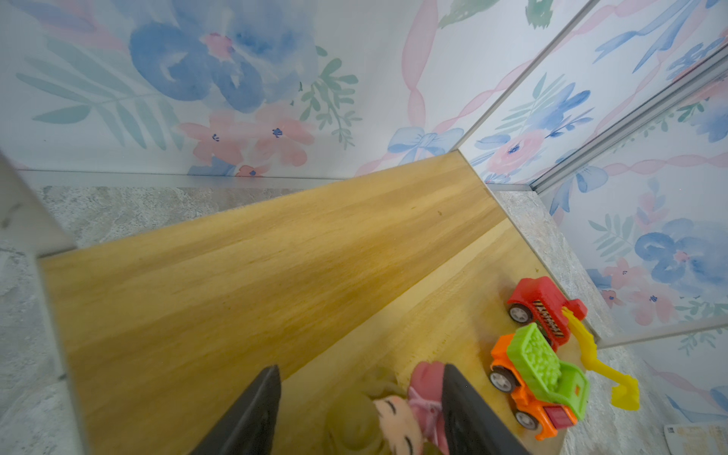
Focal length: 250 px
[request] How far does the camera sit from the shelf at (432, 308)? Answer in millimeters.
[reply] 154 millimeters.
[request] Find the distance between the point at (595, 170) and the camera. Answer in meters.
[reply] 0.639 meters.
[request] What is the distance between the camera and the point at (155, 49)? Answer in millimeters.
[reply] 205 millimeters.
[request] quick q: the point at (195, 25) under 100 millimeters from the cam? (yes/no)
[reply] No.
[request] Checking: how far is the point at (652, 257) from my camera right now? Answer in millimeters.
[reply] 568 millimeters.
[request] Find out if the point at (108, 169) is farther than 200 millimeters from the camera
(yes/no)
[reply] Yes.
